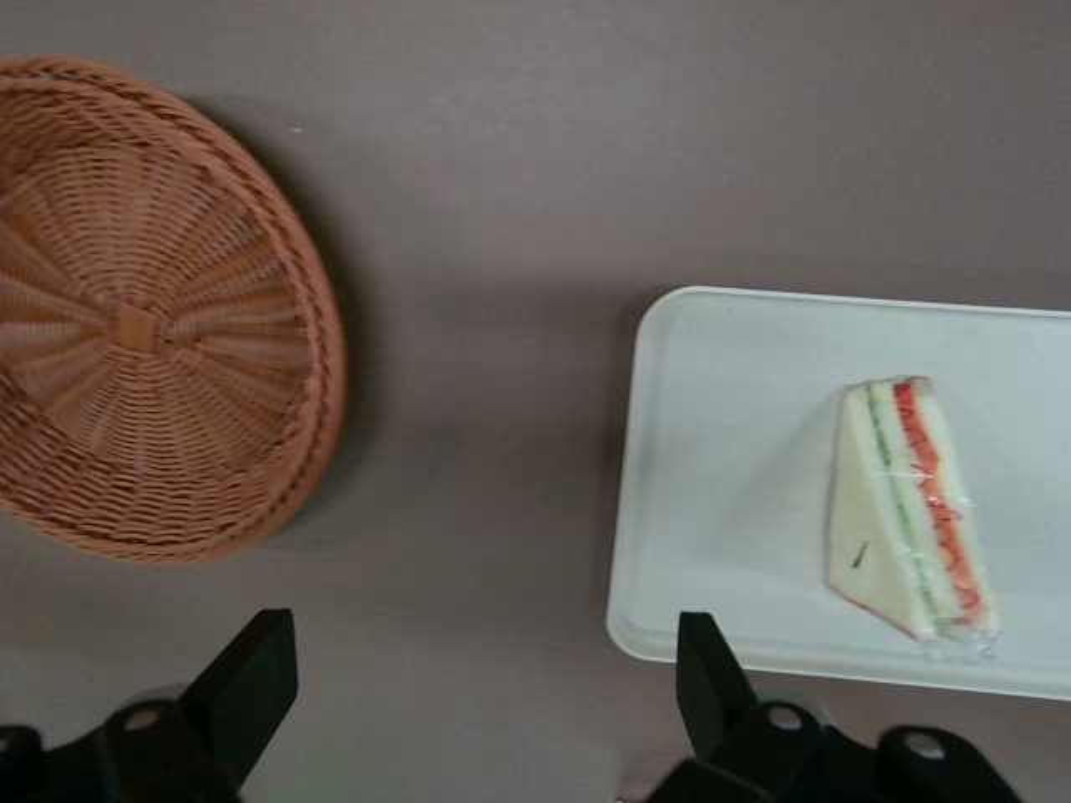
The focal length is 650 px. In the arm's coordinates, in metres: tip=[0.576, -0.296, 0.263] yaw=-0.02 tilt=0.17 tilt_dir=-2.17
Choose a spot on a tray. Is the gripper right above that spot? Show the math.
Tray: pixel (720, 485)
Spot straight below the gripper: (555, 369)
Error right in the picture ≈ 0.107 m
Error up in the picture ≈ -0.078 m
Picture right, in the arm's axes = (cos(yaw), sin(yaw)) = (cos(-0.02), sin(-0.02)) = (1.000, -0.020)
Picture up, in the arm's axes = (-sin(yaw), cos(yaw)) = (0.020, 1.000)
Move = error right * picture right + error up * picture up = 0.107 * (1.000, -0.020) + (-0.078) * (0.020, 1.000) = (0.105, -0.080) m
Goal = tip + move = (0.576, -0.296) + (0.105, -0.080) = (0.681, -0.376) m
Distance to move = sqrt(0.105^2 + (-0.080)^2) = 0.132 m
Lined up (within 0.02 m)? 0.132 >= 0.02, so no
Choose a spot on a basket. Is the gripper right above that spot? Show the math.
Basket: pixel (153, 320)
Spot straight below the gripper: (555, 369)
Error right in the picture ≈ -0.253 m
Error up in the picture ≈ 0.033 m
Picture right, in the arm's axes = (cos(yaw), sin(yaw)) = (cos(-0.02), sin(-0.02)) = (1.000, -0.020)
Picture up, in the arm's axes = (-sin(yaw), cos(yaw)) = (0.020, 1.000)
Move = error right * picture right + error up * picture up = -0.253 * (1.000, -0.020) + 0.033 * (0.020, 1.000) = (-0.252, 0.038) m
Goal = tip + move = (0.576, -0.296) + (-0.252, 0.038) = (0.324, -0.258) m
Distance to move = sqrt((-0.252)^2 + 0.038^2) = 0.255 m
Lined up (within 0.02 m)? 0.255 >= 0.02, so no
